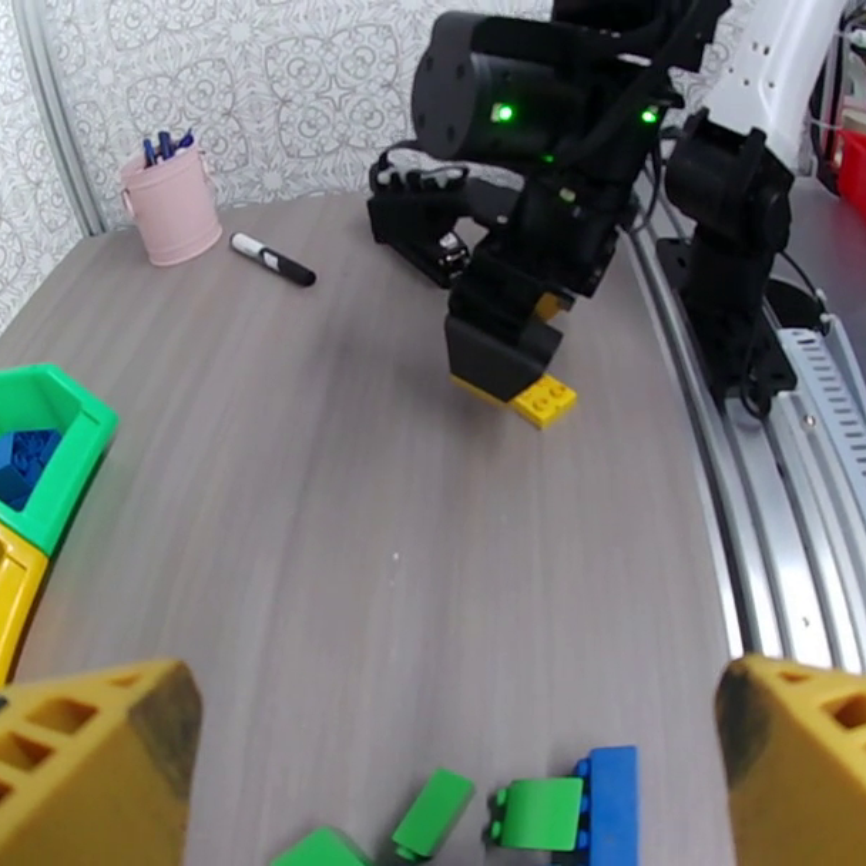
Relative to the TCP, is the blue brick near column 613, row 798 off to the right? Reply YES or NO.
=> YES.
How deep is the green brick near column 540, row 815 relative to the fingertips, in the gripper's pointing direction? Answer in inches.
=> 1.5 inches.
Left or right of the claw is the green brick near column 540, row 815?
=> Right.
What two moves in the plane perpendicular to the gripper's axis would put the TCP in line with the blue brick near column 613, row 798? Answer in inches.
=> Right: 2.5 inches and down: 5.3 inches.
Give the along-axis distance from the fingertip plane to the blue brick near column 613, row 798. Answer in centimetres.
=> 3.9 centimetres.
